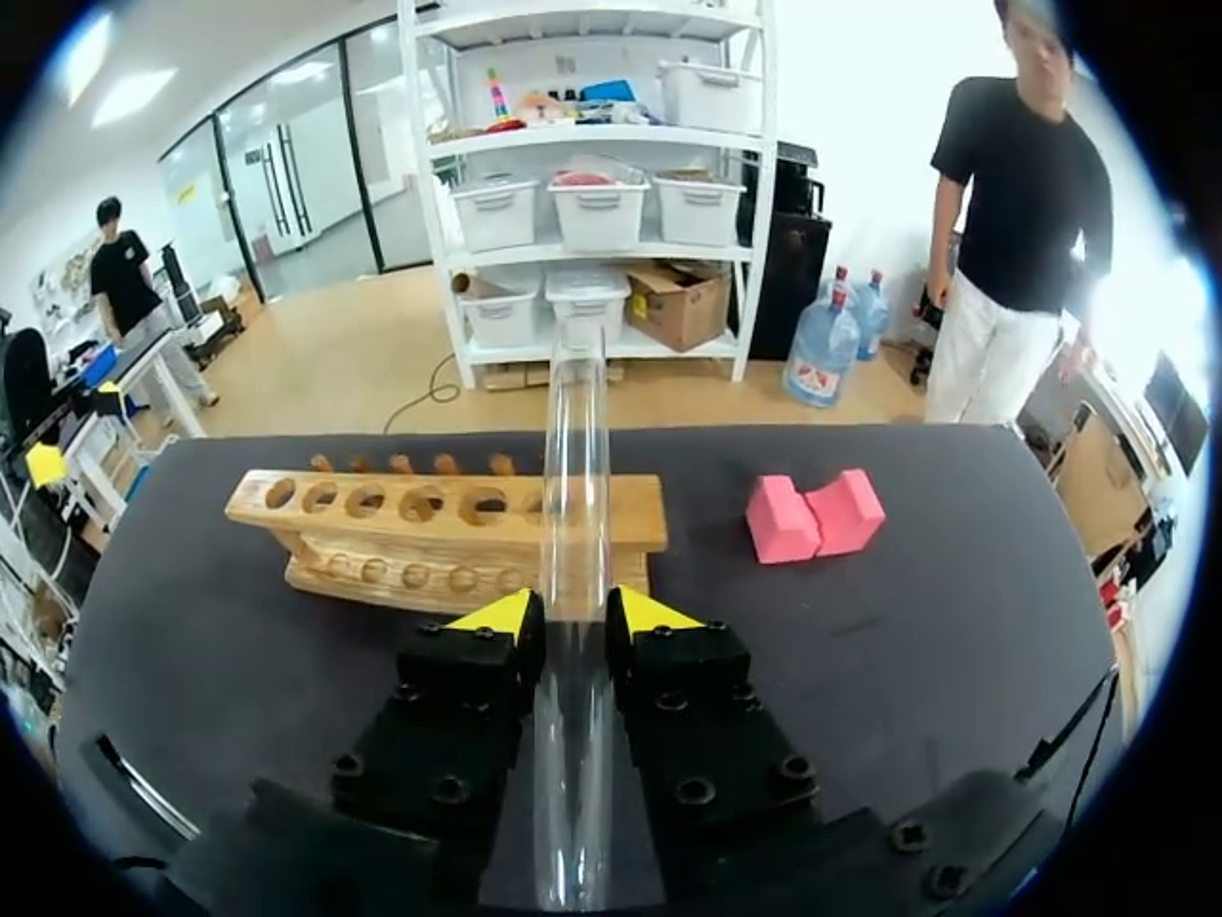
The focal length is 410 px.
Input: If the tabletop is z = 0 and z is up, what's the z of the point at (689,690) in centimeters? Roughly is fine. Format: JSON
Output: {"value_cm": 13}
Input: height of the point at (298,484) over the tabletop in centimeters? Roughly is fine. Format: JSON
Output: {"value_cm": 8}
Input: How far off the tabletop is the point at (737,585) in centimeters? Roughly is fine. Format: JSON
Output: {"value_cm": 0}
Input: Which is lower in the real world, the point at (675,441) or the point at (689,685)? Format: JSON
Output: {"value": "point at (675,441)"}
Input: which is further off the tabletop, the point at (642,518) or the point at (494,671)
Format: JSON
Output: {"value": "point at (494,671)"}
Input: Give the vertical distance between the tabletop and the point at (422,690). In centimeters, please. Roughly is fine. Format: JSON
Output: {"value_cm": 14}
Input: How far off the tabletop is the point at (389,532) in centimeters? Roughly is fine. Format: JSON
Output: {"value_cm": 8}
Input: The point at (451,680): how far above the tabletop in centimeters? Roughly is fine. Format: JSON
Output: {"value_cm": 14}
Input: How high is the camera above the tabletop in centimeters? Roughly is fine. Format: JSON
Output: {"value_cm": 22}
